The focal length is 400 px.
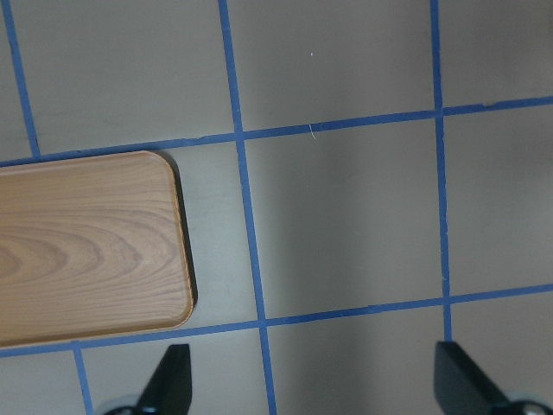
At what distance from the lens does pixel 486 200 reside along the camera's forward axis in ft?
1.635

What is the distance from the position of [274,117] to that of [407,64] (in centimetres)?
16.8

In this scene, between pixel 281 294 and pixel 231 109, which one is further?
pixel 281 294

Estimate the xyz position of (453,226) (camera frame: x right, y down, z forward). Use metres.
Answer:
(0.217, 0.025, 0.503)

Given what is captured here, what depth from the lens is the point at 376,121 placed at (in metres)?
0.480

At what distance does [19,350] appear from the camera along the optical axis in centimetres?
51.3

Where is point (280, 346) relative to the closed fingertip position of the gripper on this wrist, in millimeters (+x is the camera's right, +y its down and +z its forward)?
(-12, 124, 362)

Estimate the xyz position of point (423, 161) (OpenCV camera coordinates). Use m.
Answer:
(0.175, -0.056, 0.488)

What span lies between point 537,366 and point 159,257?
52.1 centimetres

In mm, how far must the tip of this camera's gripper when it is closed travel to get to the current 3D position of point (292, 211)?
338

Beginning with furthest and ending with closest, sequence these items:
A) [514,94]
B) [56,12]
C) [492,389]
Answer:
1. [514,94]
2. [56,12]
3. [492,389]

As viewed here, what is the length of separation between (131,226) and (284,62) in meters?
0.269

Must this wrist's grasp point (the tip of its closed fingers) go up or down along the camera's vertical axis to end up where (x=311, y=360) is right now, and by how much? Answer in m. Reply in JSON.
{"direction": "down", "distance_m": 0.145}

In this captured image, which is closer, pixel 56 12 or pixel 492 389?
pixel 492 389

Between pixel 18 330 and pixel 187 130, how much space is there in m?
0.337

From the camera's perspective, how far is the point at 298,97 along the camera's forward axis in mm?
473

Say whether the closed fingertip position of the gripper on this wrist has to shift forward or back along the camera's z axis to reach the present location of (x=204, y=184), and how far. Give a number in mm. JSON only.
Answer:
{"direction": "forward", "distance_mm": 326}

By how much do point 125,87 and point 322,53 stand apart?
0.233 meters

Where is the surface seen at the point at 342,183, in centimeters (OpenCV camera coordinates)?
(7.6, -2.8, 49.0)

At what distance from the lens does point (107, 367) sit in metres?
0.520

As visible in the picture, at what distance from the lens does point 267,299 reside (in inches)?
20.15

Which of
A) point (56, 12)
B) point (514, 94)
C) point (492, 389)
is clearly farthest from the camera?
point (514, 94)

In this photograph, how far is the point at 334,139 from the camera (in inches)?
18.97

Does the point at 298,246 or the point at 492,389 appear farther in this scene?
the point at 298,246

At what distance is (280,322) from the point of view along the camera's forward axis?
0.517 meters

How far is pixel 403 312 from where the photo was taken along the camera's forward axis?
20.44 inches

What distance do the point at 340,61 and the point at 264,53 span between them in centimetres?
8.9
